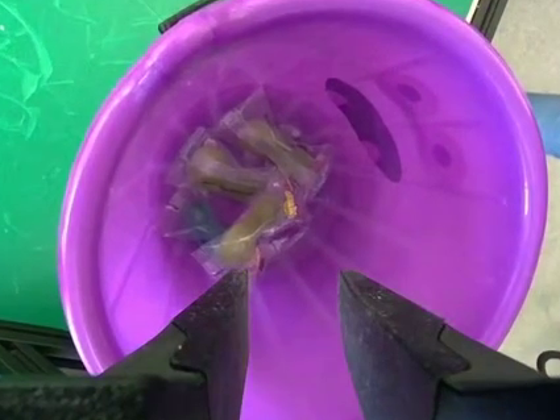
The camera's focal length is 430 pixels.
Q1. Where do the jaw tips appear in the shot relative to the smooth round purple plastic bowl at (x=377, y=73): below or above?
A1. below

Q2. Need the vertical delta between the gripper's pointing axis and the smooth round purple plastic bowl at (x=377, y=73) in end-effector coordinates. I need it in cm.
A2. up 5.0 cm

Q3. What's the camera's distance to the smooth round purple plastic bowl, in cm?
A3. about 16.6 cm

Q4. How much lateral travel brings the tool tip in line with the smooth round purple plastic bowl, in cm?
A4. right 3.7 cm

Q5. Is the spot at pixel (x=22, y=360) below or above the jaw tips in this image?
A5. below

